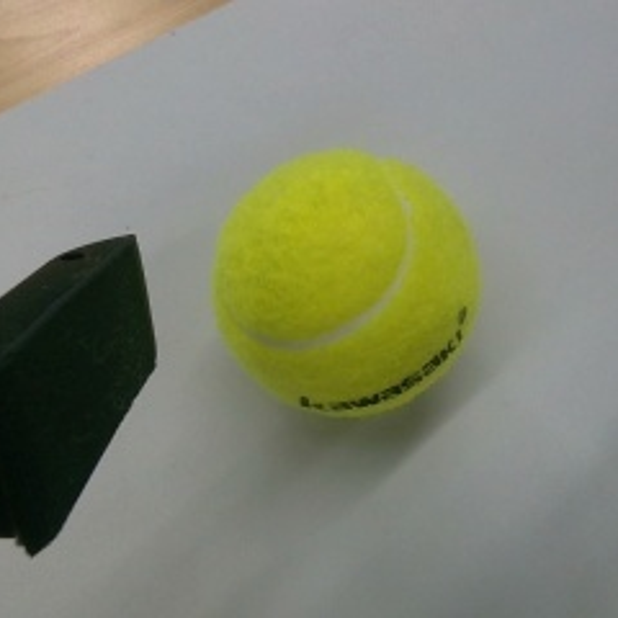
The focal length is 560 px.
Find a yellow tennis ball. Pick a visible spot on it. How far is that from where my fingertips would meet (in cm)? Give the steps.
Where the fingertips would meet: at (394, 284), depth ~ 10.8 cm
Yellow tennis ball: at (346, 289), depth ~ 11.2 cm
Forward = object depth - fingertip depth = 11.2 - 10.8 = 0.4 cm
Right of the fingertips ~ -0.9 cm
Down from the fingertips ~ 0.1 cm
Distance = sqrt(forward**2 + right**2 + down**2) = sqrt(0.4**2 + (-0.9)**2 + 0.1**2) = 1.0 cm
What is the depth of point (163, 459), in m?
0.154
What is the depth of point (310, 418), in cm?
16.1
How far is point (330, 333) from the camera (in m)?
0.114
